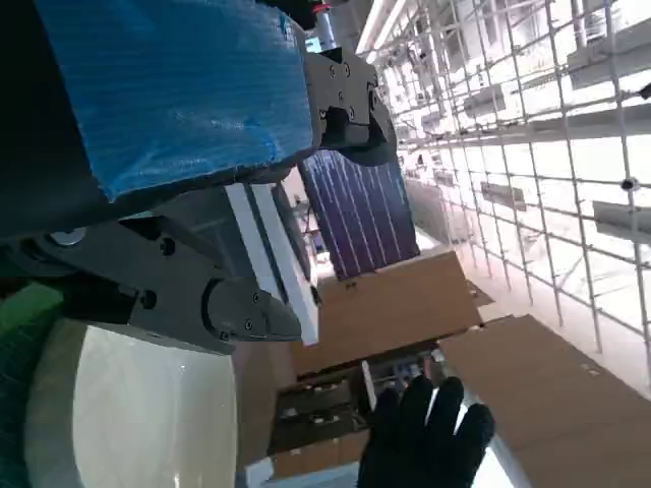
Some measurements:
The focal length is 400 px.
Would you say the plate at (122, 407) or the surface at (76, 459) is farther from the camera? I'd go with the plate at (122, 407).
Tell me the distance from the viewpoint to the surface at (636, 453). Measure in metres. Its depth is about 1.97 m.
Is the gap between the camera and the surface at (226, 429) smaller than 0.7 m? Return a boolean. true
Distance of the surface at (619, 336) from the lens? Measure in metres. 3.08 m.
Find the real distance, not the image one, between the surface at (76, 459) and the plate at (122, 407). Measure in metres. Estimated: 0.13 m.
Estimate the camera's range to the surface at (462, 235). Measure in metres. Roughly 5.11 m.
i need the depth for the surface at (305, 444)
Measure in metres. 2.78 m, roughly.
